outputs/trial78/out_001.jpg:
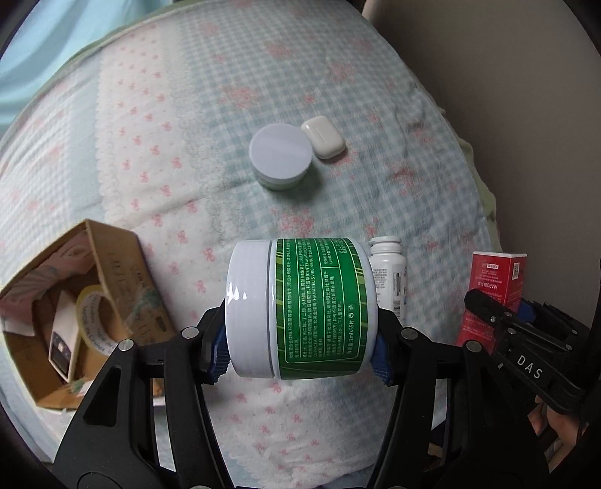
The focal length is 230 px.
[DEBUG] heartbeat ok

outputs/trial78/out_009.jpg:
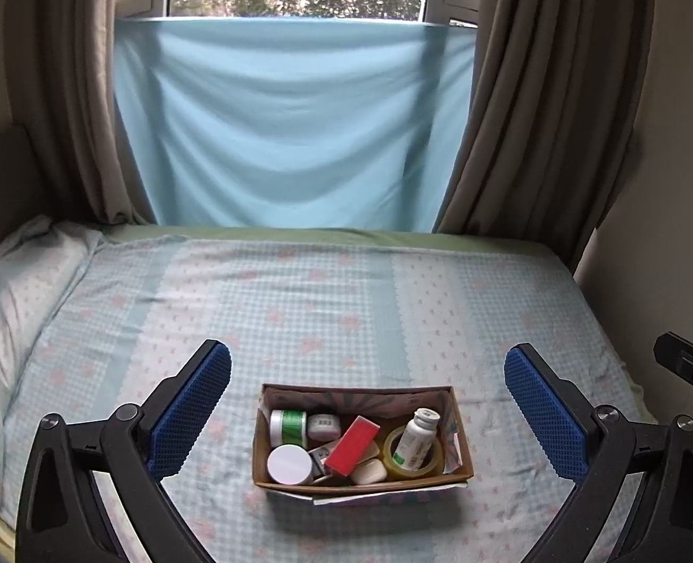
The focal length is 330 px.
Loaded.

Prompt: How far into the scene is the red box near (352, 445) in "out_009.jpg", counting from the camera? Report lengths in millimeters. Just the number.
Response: 482

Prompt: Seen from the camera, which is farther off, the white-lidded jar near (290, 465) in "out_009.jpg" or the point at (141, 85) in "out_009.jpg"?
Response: point at (141, 85) in "out_009.jpg"

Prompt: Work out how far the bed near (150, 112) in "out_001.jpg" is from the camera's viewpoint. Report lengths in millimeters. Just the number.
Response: 253

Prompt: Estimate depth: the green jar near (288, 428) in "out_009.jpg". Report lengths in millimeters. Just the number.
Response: 491

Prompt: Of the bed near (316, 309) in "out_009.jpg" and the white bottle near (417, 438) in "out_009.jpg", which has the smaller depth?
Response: white bottle

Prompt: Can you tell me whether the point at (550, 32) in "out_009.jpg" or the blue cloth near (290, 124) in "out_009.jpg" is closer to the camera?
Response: point at (550, 32) in "out_009.jpg"

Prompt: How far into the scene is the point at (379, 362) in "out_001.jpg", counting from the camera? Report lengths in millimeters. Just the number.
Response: 80

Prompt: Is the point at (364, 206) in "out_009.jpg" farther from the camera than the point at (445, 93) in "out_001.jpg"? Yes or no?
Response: yes

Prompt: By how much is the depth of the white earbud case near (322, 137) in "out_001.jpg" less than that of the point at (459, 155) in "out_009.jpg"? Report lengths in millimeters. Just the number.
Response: 573

